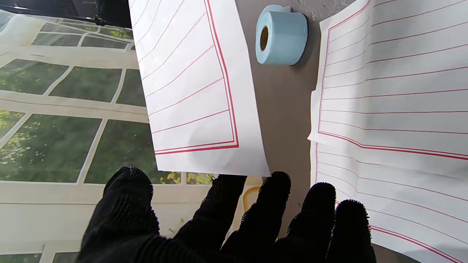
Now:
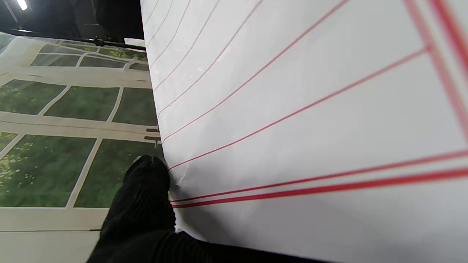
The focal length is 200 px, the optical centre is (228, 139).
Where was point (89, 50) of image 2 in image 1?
[89, 30]
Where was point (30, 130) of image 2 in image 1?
[36, 109]
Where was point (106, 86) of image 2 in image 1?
[109, 67]
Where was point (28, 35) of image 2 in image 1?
[25, 12]
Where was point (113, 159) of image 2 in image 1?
[119, 139]
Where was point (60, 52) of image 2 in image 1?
[60, 31]
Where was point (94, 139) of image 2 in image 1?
[100, 120]
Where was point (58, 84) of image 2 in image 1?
[61, 64]
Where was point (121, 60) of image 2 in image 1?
[123, 41]
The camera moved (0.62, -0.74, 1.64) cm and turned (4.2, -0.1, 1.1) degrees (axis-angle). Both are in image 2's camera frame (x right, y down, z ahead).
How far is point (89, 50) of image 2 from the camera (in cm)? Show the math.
Match in image 1: (89, 30)
Lens distortion: small
Without the rotation = (89, 30) rotated by (-4.2, 0.1, -1.1) degrees = (93, 51)
Disparity in x = 93 - 89 = 4 px, too small to triangulate
Depth by eye ~ 86.3 cm
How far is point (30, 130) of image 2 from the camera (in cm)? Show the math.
Match in image 1: (36, 109)
Lens distortion: small
Without the rotation = (36, 109) rotated by (-4.2, 0.1, -1.1) degrees = (38, 128)
Disparity in x = 38 - 30 = 8 px, too small to triangulate
Depth by eye ~ 49.8 cm
